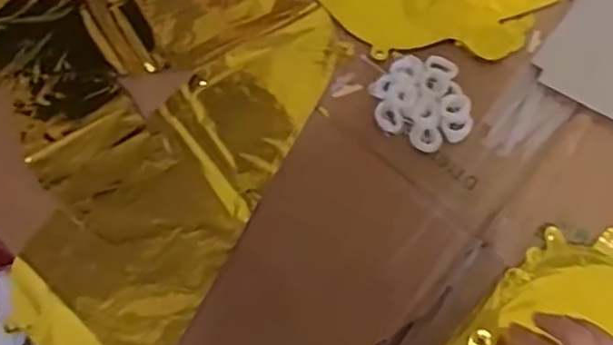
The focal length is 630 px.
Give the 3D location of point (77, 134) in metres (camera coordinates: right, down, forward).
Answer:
(-0.192, -0.032, 0.544)

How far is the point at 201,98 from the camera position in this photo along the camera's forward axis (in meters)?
0.555

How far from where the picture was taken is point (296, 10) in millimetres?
593

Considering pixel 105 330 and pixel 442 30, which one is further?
pixel 442 30

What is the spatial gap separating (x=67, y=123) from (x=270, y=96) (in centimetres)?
17.3

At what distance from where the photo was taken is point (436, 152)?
53.3 cm

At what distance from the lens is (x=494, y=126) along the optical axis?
542mm

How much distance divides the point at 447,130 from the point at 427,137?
19 mm

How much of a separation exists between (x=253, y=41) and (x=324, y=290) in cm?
23.7

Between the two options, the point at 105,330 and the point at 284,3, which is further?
the point at 284,3

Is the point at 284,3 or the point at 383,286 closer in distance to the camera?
the point at 383,286

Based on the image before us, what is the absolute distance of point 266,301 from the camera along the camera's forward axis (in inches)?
19.22

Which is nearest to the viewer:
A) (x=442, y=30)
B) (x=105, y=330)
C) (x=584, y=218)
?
(x=105, y=330)

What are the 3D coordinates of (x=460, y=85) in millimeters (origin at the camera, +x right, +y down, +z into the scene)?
(139, -78, 560)

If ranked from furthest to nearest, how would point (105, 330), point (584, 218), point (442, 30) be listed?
point (442, 30)
point (584, 218)
point (105, 330)

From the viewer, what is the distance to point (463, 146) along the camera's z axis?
536mm

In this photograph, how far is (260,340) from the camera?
0.478m

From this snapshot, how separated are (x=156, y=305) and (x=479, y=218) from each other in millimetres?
260

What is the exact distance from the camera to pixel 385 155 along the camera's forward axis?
1.754 ft

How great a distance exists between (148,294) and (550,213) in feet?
1.067

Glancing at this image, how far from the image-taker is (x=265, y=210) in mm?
515

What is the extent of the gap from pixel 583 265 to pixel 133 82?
0.408m

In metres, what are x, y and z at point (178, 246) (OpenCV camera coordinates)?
(-0.099, 0.057, 0.503)
